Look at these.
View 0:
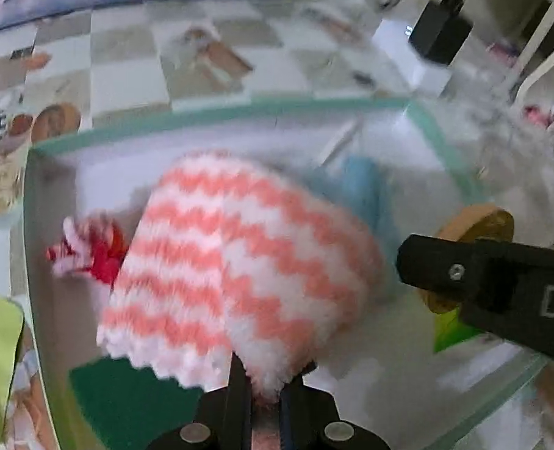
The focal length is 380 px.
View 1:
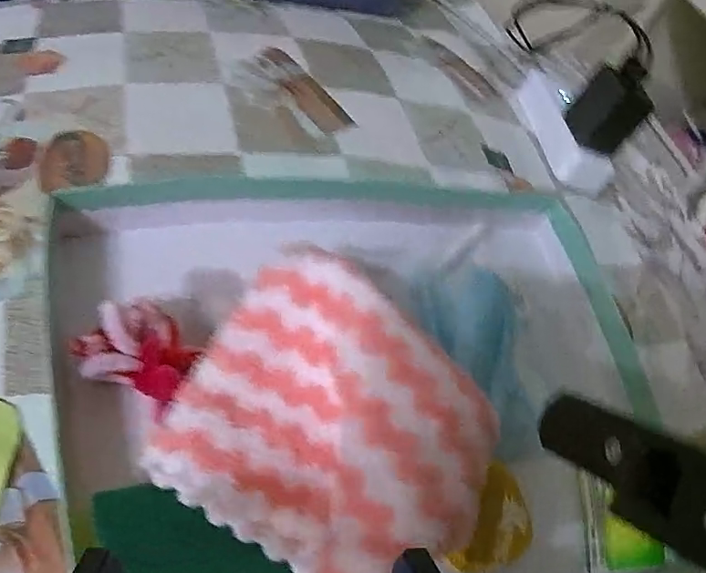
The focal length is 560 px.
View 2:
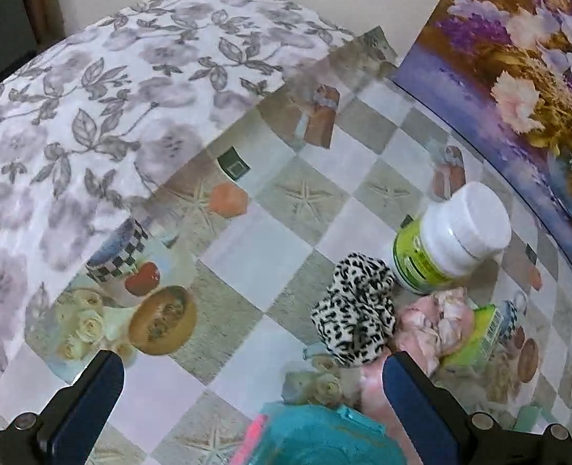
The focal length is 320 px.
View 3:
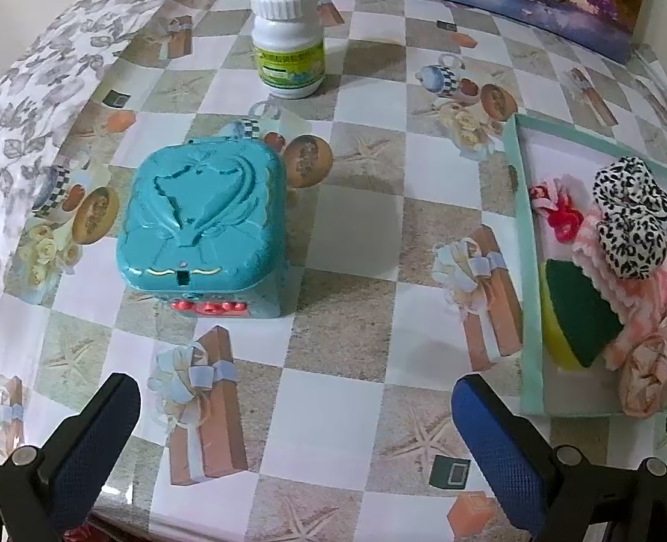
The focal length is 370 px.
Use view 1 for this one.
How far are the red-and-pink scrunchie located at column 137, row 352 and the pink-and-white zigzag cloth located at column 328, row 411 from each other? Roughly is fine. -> Close to 3 inches.
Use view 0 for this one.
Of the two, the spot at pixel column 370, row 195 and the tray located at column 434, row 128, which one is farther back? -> It's the tray located at column 434, row 128.
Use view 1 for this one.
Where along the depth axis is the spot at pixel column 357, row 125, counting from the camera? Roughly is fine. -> It's roughly 14 inches from the lens.
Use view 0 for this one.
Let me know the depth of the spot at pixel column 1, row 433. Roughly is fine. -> Roughly 5 inches from the viewpoint.
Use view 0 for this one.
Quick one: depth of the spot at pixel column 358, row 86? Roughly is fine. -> Around 13 inches.
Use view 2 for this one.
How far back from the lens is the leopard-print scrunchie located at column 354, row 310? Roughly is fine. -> Its depth is about 8 inches.
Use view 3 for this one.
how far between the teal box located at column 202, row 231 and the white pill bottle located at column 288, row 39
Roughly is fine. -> That's roughly 7 inches.
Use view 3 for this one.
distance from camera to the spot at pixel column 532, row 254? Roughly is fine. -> 9 inches or so.
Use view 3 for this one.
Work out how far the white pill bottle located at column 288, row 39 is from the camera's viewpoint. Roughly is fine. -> I'd say 10 inches.
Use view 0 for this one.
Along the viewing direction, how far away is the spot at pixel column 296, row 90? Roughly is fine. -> Approximately 12 inches.
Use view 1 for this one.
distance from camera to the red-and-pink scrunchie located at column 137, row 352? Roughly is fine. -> Around 8 inches.
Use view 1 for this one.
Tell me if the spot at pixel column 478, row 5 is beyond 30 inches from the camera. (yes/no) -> no
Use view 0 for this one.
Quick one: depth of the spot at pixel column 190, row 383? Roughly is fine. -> The spot at pixel column 190, row 383 sits about 5 inches away.
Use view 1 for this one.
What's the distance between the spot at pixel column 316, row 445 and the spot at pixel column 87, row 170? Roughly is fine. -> About 8 inches, straight-line.
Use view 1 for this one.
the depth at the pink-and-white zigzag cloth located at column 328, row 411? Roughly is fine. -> Roughly 7 inches from the viewpoint.
